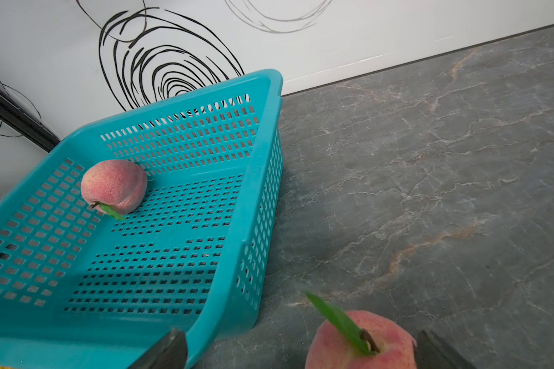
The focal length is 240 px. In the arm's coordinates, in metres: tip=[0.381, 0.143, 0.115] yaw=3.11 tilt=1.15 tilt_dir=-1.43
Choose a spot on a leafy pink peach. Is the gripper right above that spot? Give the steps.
Leafy pink peach: at (360, 357)
Going straight down, the gripper lands at: (331, 330)
Error right in the picture ≈ 0.013 m
Error up in the picture ≈ -0.011 m
Picture right, in the arm's axes = (cos(yaw), sin(yaw)) = (cos(3.11), sin(3.11)) = (-1.000, 0.032)
Picture up, in the arm's axes = (-sin(yaw), cos(yaw)) = (-0.032, -1.000)
Move = error right * picture right + error up * picture up = 0.013 * (-1.000, 0.032) + (-0.011) * (-0.032, -1.000) = (-0.013, 0.011) m
Target = tip + move = (0.381, 0.143) + (-0.013, 0.011) = (0.368, 0.154) m
Length of the move = sqrt((-0.013)^2 + 0.011^2) = 0.017 m
Lined up (within 0.02 m)? 0.017 < 0.02, so yes
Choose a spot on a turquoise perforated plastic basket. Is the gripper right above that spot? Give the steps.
Turquoise perforated plastic basket: at (76, 350)
Going straight down, the gripper lands at: (331, 330)
Error right in the picture ≈ -0.131 m
Error up in the picture ≈ -0.008 m
Picture right, in the arm's axes = (cos(yaw), sin(yaw)) = (cos(3.11), sin(3.11)) = (-1.000, 0.032)
Picture up, in the arm's axes = (-sin(yaw), cos(yaw)) = (-0.032, -1.000)
Move = error right * picture right + error up * picture up = -0.131 * (-1.000, 0.032) + (-0.008) * (-0.032, -1.000) = (0.131, 0.004) m
Target = tip + move = (0.381, 0.143) + (0.131, 0.004) = (0.512, 0.147) m
Length of the move = sqrt(0.131^2 + 0.004^2) = 0.131 m
Lined up (within 0.02 m)? 0.131 >= 0.02, so no
